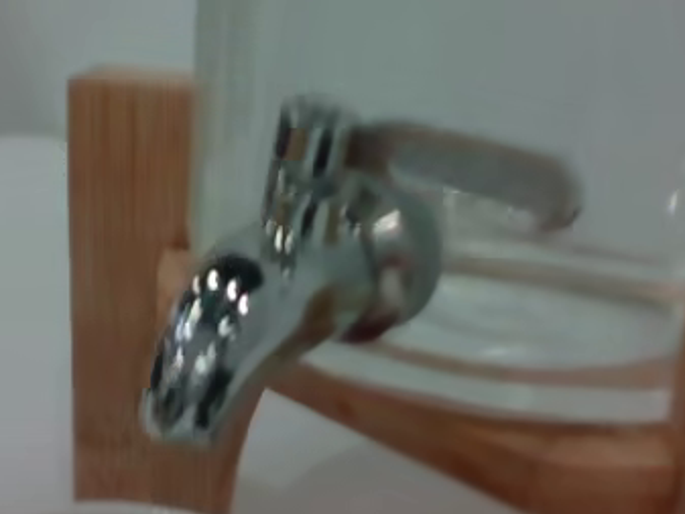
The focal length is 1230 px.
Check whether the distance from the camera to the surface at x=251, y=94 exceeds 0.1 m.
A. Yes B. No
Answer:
A
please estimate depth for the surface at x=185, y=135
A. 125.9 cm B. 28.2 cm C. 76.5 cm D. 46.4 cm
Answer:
B
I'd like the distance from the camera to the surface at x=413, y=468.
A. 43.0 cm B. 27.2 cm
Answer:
A
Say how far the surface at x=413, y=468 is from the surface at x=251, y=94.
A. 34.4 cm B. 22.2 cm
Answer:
B
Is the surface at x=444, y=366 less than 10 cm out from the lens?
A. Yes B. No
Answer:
B
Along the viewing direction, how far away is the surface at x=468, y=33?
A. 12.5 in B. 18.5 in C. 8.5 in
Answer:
C
